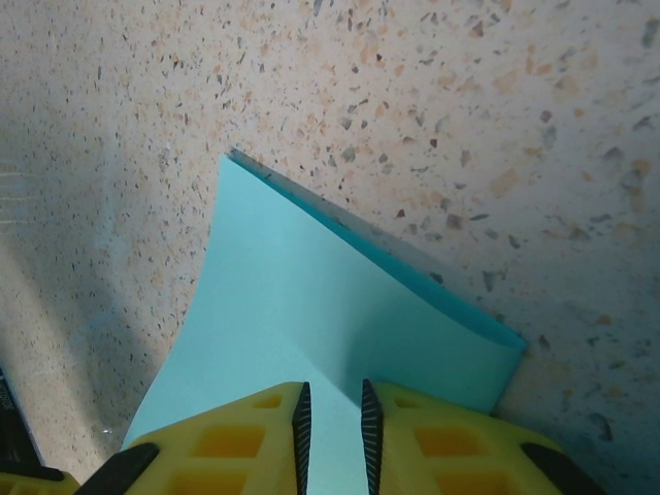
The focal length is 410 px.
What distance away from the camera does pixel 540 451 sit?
0.197ft

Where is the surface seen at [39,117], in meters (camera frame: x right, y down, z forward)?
(-0.166, -0.077, 0.227)

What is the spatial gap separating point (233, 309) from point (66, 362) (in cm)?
18.6

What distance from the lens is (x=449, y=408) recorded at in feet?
0.24

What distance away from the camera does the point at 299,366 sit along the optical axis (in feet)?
0.35

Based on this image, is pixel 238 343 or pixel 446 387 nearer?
pixel 446 387

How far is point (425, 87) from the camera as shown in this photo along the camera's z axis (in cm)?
7.8

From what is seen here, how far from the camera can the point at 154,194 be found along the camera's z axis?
0.15 metres

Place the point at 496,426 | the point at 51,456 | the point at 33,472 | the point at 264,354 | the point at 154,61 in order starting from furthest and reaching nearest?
the point at 51,456, the point at 33,472, the point at 154,61, the point at 264,354, the point at 496,426

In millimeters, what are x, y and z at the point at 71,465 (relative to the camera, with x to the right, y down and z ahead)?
(-171, 140, 262)

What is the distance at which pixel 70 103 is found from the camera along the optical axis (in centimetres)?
19.5

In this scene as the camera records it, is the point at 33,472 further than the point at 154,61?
Yes

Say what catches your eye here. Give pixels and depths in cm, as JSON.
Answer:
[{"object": "paper", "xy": [299, 309], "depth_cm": 10.6}]

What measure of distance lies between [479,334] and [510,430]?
1.7 centimetres

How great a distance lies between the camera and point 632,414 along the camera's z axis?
0.06m

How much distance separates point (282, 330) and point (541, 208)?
72 millimetres

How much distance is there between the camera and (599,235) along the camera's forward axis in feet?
0.20
